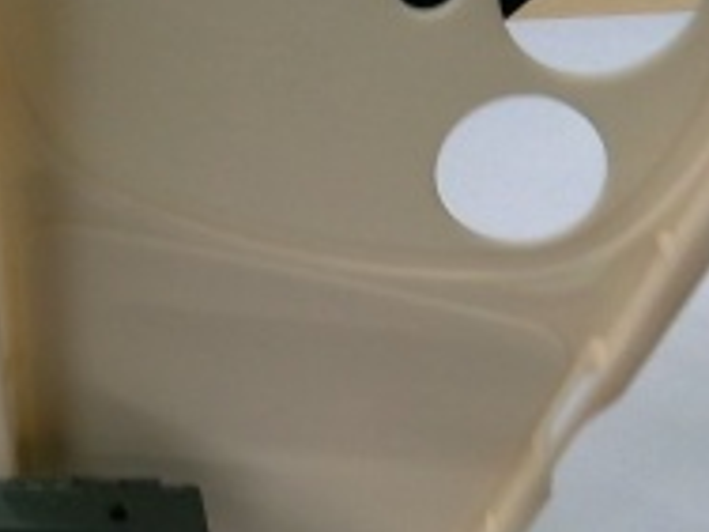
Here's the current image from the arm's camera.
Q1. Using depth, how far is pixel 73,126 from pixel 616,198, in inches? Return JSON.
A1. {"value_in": 2.5}

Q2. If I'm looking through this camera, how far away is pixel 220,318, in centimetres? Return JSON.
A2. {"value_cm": 11.0}

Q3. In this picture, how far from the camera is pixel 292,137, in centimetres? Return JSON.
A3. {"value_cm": 9.6}

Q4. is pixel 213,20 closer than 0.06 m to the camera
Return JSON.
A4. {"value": false}

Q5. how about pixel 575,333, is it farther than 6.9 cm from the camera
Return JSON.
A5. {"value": true}

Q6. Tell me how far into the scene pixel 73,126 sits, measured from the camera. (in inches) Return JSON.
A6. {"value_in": 3.8}

